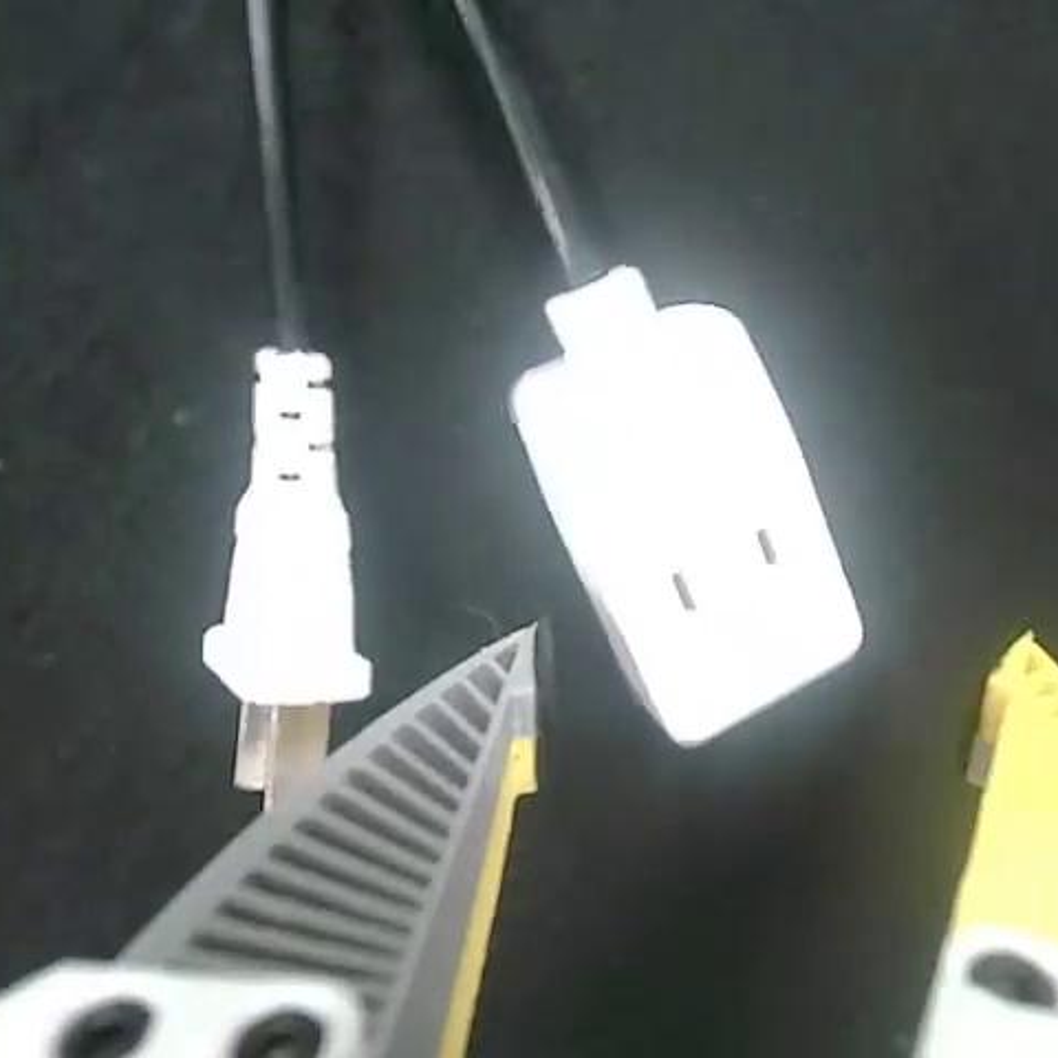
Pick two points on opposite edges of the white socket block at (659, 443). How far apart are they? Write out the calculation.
True size ≈ 5.8 cm
Edge pixels: (587, 284), (777, 701)
Apparent size = sqrt((777 - 587)^2 + (701 - 284)^2) = 458 px
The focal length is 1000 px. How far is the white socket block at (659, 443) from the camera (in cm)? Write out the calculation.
Depth = focal length * true size / apparent size = 1000 * 5.8 / 458 = 12.7 cm
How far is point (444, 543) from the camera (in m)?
0.133
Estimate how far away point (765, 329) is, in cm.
13.8
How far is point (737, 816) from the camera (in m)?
0.152
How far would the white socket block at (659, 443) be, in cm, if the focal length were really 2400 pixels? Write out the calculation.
Depth = focal length * true size / apparent size = 2400 * 5.8 / 458 = 30.4 cm
